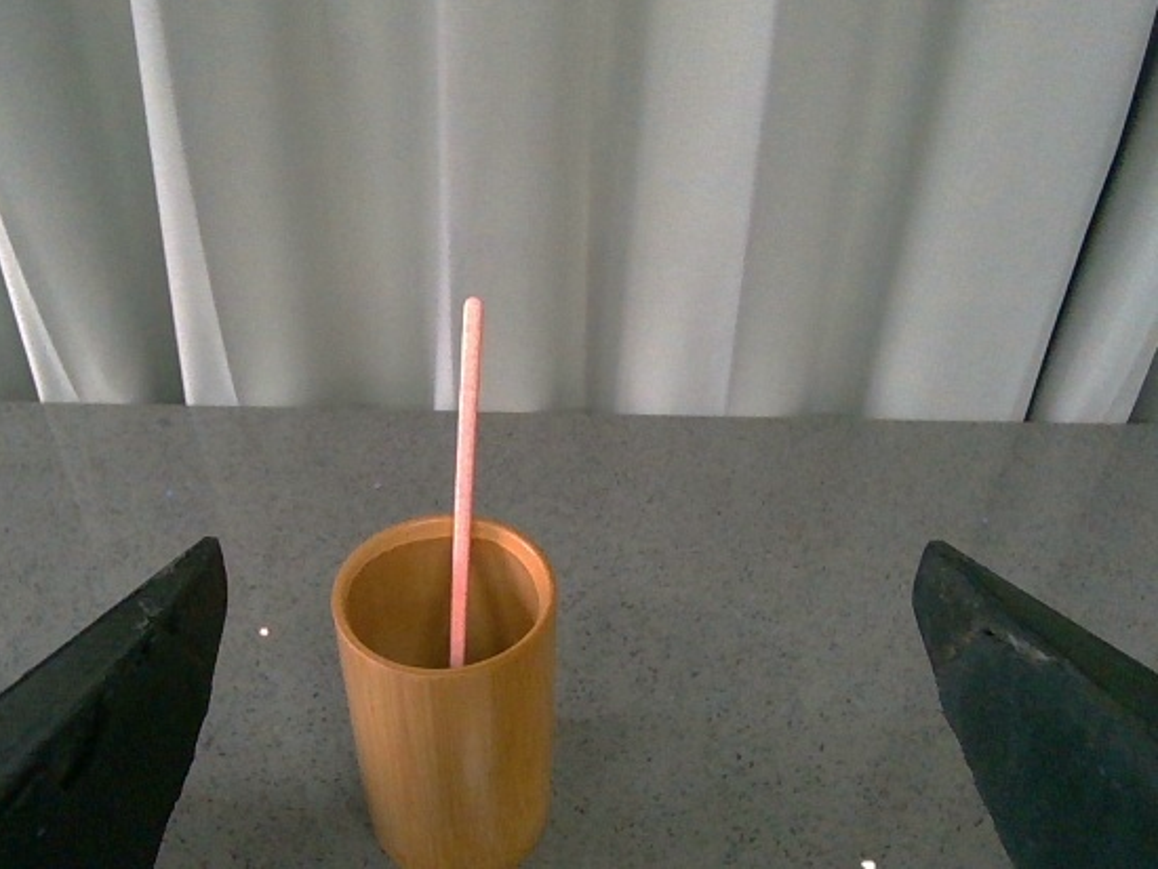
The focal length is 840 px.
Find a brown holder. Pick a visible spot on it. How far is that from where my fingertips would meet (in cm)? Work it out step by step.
Where the fingertips would meet: at (550, 562), depth: about 10.0 cm
Brown holder: at (453, 741), depth: about 29.5 cm
Forward = object depth - fingertip depth = 29.5 - 10.0 = 19.5 cm
Right of the fingertips: about -1.9 cm
Down from the fingertips: about 10.7 cm
Straight-line distance = sqrt(forward^2 + right^2 + down^2) = sqrt(19.5^2 + (-1.9)^2 + 10.7^2) = 22.3 cm
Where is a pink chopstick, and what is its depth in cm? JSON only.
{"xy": [472, 320], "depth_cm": 32.9}
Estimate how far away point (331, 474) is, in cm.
60.1
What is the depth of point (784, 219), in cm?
57.3
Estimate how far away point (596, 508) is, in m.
0.562
